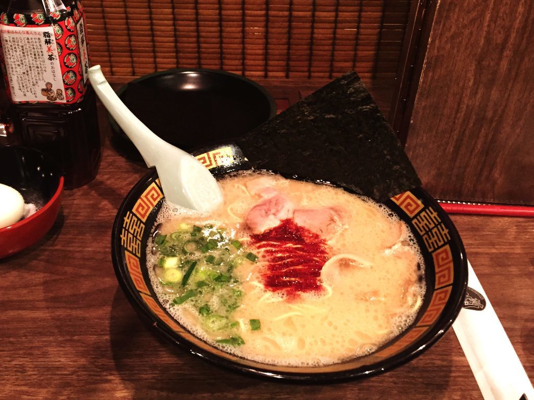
Camera-to-white plastic spoon at (162, 154) range?
Answer:
The white plastic spoon at (162, 154) is at a depth of 63.9 centimetres.
Which is the far one, the black empty bowl at (194, 106) or the plastic bottle at (47, 58)?
Answer:
Between the black empty bowl at (194, 106) and the plastic bottle at (47, 58), the object deeper in the scene is the black empty bowl.
real length of the black empty bowl at (194, 106)?
Answer:
In the real world, the longest dimension of the black empty bowl at (194, 106) is about 14.2 centimetres.
